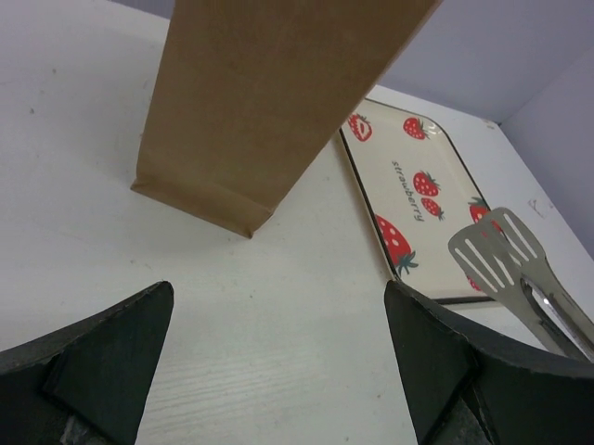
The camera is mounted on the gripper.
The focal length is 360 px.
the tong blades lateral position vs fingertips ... right by 6.4 inches
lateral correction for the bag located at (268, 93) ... left
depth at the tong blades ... 11.0 inches
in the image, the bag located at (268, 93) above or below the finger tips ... above
